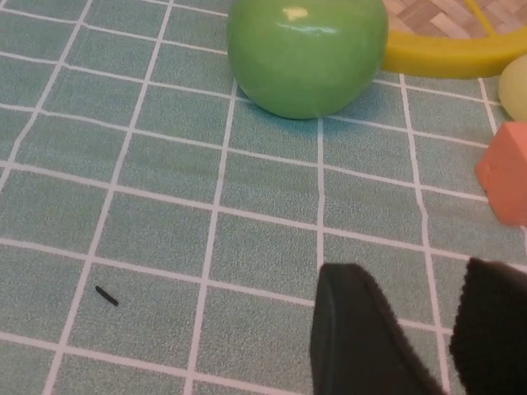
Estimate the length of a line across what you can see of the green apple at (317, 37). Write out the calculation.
True size ≈ 7.8 cm
Edges: (227, 37), (387, 37)
Apparent size = 387 − 227 = 160 px
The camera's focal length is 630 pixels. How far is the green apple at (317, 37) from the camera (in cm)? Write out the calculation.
Distance from the camera = focal length × true size ÷ apparent size = 630 × 7.8 ÷ 160 = 30.7 cm
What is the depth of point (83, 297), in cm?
24.4
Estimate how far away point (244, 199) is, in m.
0.29
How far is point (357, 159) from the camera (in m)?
0.32
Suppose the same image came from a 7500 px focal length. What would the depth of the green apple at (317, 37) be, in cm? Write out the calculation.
Distance from the camera = focal length × true size ÷ apparent size = 7500 × 7.8 ÷ 160 = 365.6 cm
